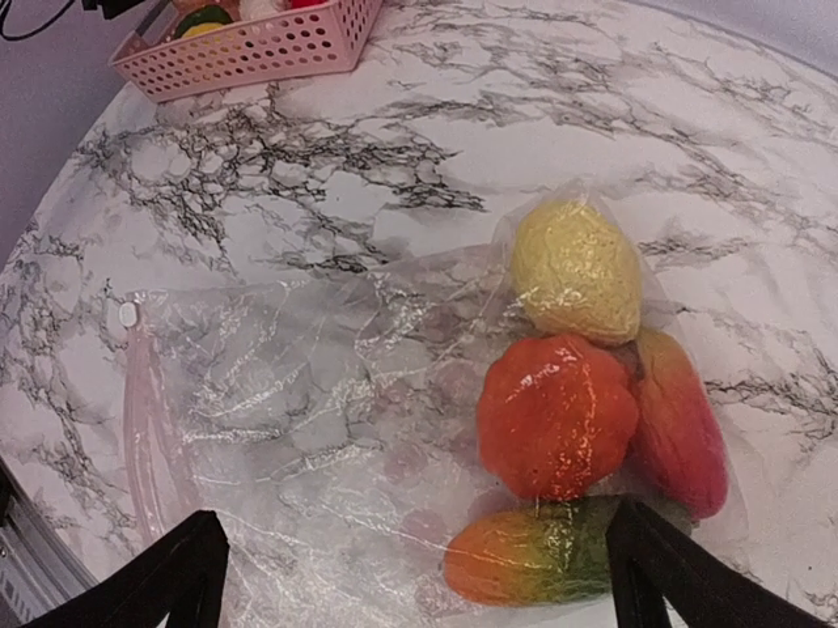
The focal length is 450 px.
To close the horizontal gap between the orange-red fruit near column 676, row 444 and the gripper by moving only the gripper, should it be shifted left or right?
[A] left [B] right
[B]
If a rail moved the gripper sideways until it reached the orange-red fruit near column 676, row 444, would it carry the gripper left or right in the camera image?
[A] left [B] right
[B]
